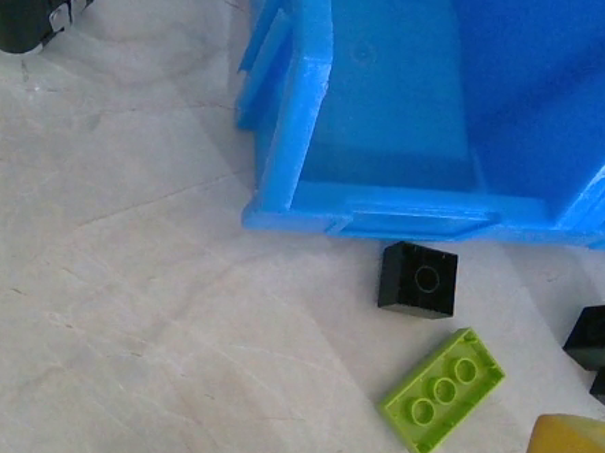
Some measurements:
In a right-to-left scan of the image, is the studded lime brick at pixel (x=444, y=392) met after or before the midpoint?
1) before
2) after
1)

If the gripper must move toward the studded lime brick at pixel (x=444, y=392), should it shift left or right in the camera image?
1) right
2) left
1)

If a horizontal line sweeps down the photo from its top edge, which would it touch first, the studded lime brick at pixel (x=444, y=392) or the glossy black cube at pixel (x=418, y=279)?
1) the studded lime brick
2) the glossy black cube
2)

